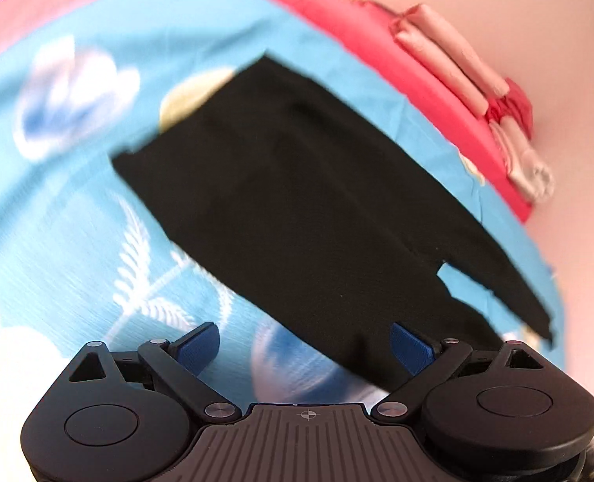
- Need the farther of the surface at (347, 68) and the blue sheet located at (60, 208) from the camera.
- The surface at (347, 68)
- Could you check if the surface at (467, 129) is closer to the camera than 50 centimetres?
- No
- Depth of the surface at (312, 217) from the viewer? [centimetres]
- 22.0 centimetres
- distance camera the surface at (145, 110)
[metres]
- 0.190 metres
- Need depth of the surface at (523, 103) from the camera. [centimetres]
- 103.0 centimetres
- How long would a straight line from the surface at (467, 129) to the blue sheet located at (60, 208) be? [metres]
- 1.095 metres
